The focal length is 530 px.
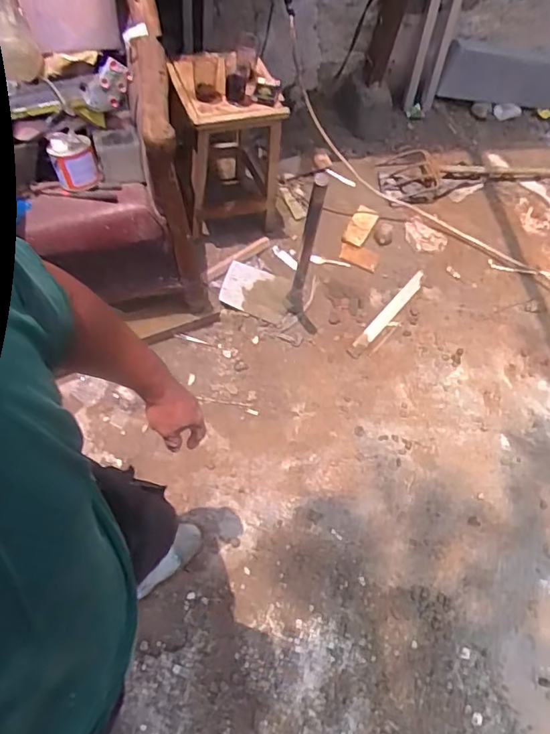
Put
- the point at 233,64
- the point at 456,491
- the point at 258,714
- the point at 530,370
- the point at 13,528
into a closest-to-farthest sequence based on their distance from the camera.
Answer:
the point at 13,528 < the point at 258,714 < the point at 233,64 < the point at 456,491 < the point at 530,370

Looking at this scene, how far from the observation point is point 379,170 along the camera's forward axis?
196.7 cm

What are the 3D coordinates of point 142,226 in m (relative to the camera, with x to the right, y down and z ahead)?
(-0.318, -0.337, 1.260)

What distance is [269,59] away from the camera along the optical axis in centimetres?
183.4

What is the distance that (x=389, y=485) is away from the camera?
1495 millimetres

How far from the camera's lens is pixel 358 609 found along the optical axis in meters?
1.270

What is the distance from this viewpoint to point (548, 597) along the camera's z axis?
140.5 centimetres

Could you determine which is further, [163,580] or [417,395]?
[417,395]

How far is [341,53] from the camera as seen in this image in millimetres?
1910

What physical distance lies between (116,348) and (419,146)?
183.3 centimetres

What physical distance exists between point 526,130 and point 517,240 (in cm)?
54.1

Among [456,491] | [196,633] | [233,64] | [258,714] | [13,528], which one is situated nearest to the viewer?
[13,528]

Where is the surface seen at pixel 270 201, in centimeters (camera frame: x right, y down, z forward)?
(-1.4, -52.6, 168.2)

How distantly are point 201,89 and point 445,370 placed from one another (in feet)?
3.580

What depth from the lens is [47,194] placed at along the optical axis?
123.2 cm

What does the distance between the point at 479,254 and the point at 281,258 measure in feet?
2.389

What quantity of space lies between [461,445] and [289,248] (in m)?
0.843

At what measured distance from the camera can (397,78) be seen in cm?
205.8

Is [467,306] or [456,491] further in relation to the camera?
[467,306]

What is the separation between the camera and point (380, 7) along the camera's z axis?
1.760m

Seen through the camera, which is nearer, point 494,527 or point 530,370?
point 494,527

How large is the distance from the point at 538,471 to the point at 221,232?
4.042 ft

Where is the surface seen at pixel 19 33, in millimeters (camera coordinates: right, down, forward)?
(-522, -683, 1079)
